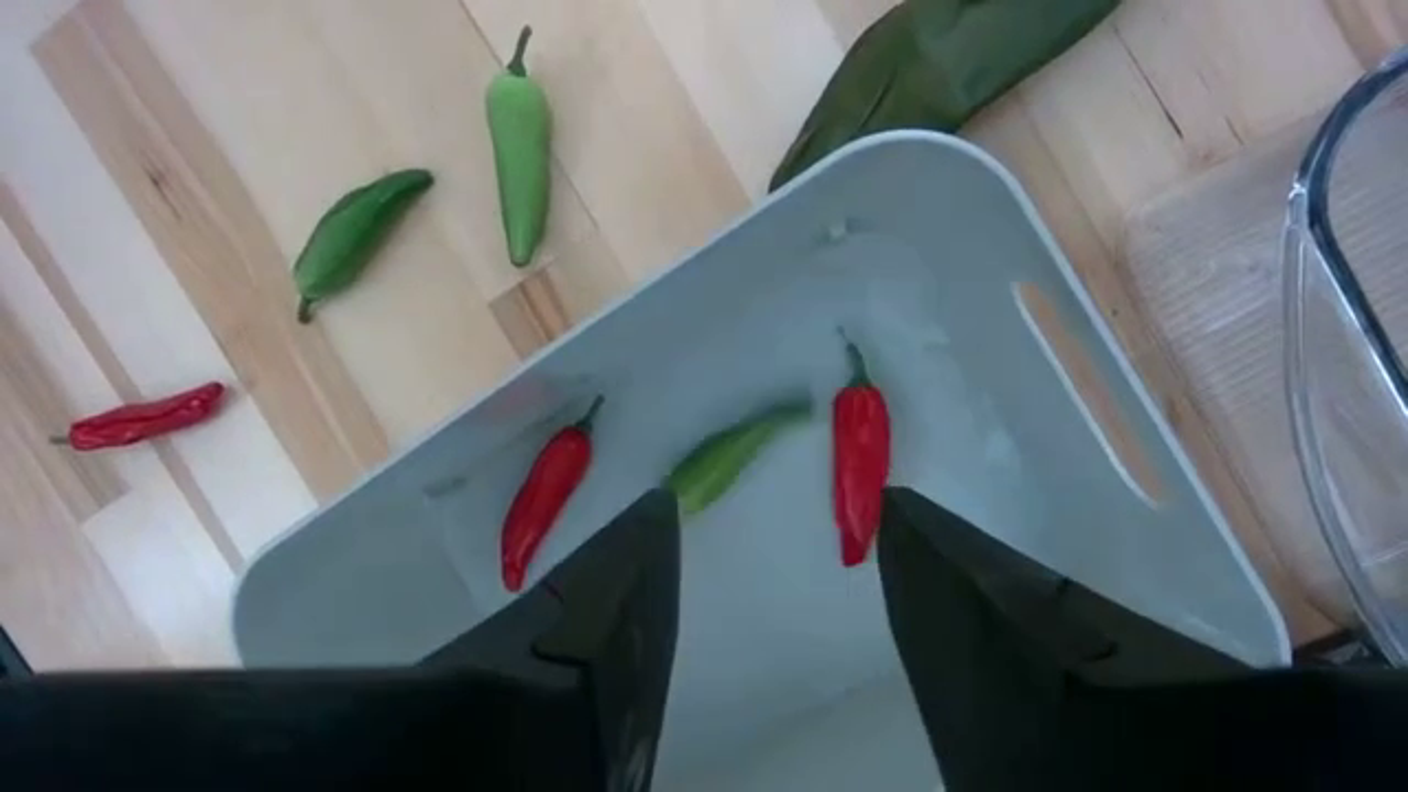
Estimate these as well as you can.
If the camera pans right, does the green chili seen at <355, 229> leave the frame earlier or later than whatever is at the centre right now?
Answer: Earlier
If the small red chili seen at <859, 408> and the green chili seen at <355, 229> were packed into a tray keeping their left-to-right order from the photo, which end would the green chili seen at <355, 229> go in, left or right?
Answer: Left
